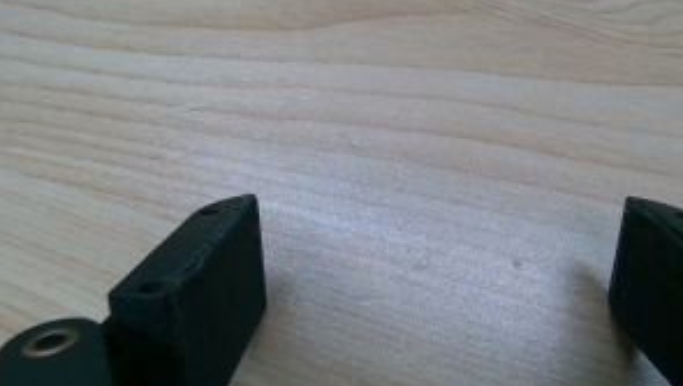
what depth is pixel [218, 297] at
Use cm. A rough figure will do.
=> The depth is 8 centimetres.
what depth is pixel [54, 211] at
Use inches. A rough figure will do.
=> Around 5 inches.
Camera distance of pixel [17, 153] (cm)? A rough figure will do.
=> Its depth is about 13 centimetres.
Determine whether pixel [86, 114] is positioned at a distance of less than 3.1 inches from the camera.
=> no
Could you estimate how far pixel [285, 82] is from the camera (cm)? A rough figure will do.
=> Somewhere near 13 centimetres.
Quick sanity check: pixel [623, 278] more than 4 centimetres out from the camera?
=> yes
